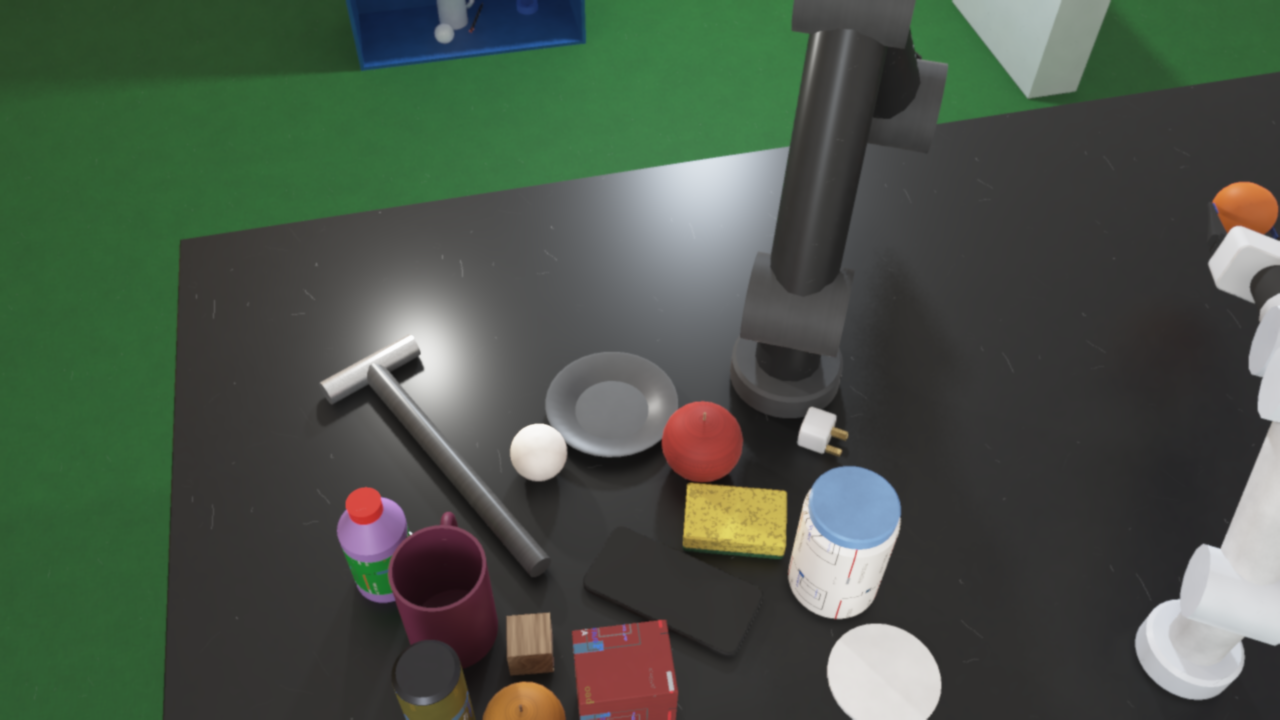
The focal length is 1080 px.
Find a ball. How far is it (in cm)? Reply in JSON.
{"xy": [538, 452], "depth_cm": 106.4}
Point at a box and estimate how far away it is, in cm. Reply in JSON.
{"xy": [625, 672], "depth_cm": 84.8}
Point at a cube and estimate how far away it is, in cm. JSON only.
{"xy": [529, 644], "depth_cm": 94.8}
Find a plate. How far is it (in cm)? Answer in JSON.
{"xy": [611, 404], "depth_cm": 116.4}
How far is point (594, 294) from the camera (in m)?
1.273
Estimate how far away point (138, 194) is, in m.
2.304
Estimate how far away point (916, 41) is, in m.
2.698
